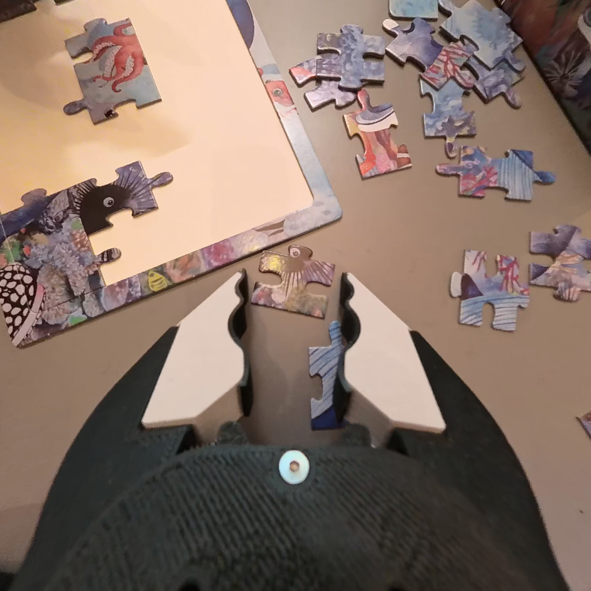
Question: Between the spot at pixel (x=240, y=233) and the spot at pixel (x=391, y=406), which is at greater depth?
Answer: spot at pixel (x=240, y=233)

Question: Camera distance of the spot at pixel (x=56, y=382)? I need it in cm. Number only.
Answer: 14.7

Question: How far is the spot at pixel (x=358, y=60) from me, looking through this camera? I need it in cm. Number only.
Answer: 16.9

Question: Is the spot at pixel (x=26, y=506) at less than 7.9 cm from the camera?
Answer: No.

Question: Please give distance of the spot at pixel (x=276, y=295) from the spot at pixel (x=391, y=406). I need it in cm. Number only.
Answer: 10.0

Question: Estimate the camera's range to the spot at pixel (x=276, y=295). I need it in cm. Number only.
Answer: 15.4

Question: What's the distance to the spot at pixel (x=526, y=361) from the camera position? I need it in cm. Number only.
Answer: 15.0

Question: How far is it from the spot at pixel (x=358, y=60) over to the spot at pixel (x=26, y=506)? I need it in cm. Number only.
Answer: 34.1

